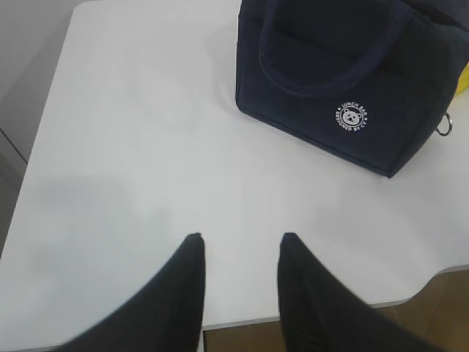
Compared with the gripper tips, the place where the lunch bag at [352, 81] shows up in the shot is higher.
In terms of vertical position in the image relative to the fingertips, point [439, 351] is further down.
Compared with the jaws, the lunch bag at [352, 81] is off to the right.
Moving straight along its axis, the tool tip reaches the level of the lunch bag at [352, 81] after 25.6 cm.
